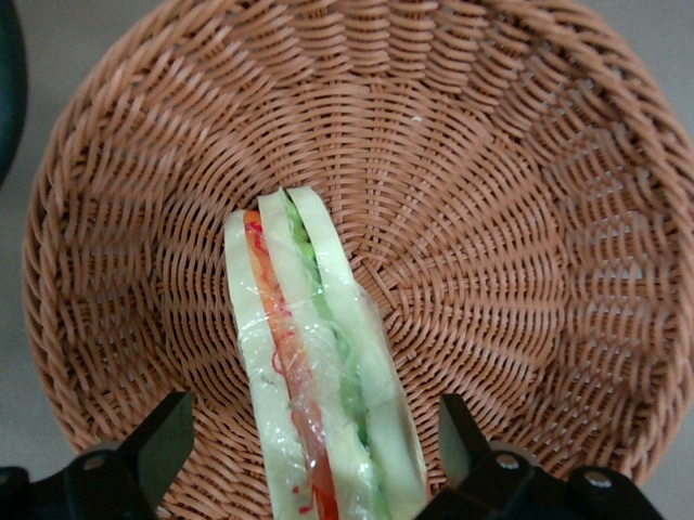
Compared to the sandwich @ <316, 373>, is the basket @ <519, 196> more to the left or to the right in this photo? Answer: right
robot gripper, avoid the basket @ <519, 196>: which vertical image direction? Answer: down
Toward the basket @ <519, 196>, does the sandwich @ <316, 373> need to move up or down in the image? Answer: up
